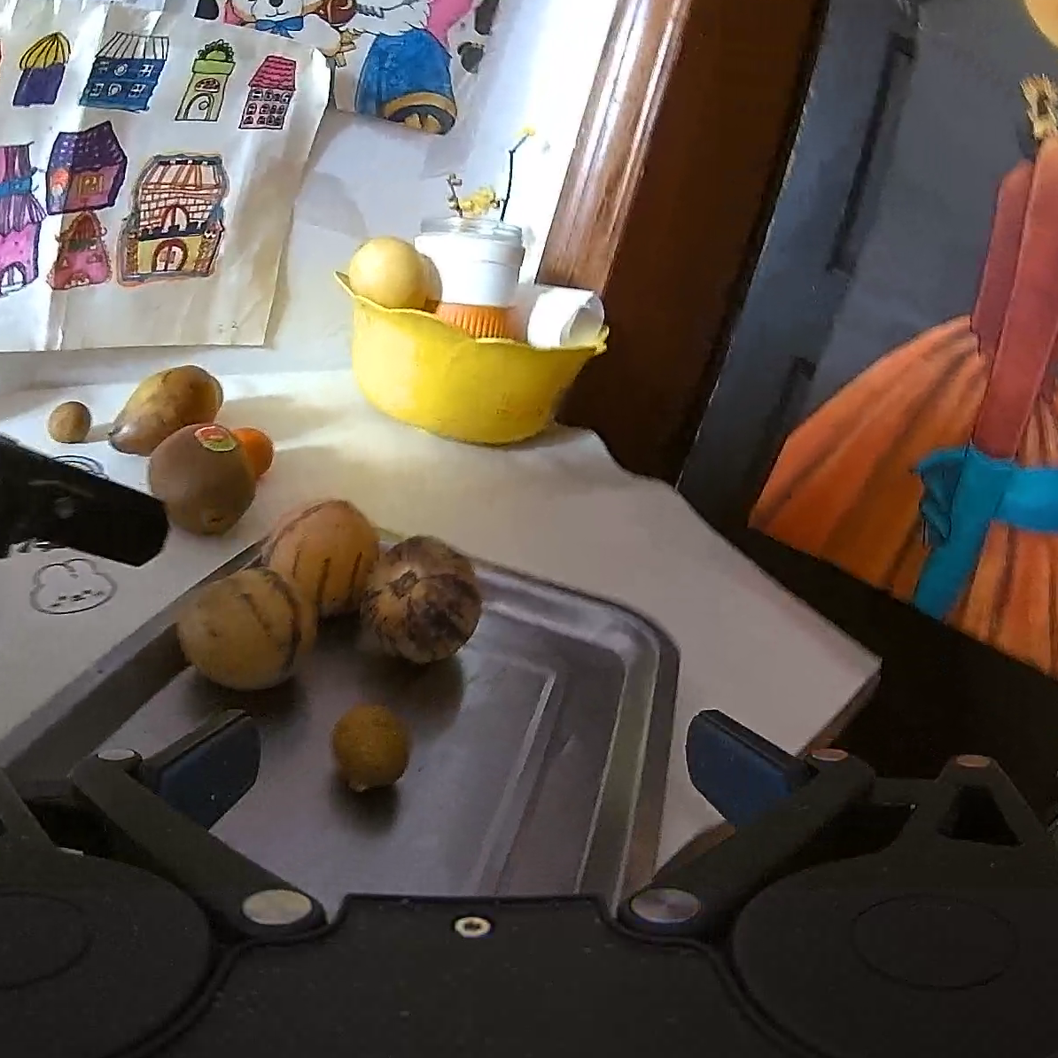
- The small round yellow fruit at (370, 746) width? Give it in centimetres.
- 2.7 centimetres
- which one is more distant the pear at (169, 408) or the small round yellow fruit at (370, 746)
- the pear
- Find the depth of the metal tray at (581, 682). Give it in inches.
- 11.1 inches
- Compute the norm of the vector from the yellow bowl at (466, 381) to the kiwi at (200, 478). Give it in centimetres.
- 20.8 centimetres
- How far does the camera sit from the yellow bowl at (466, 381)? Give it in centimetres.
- 44.3 centimetres
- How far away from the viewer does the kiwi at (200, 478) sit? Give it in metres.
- 0.299 metres
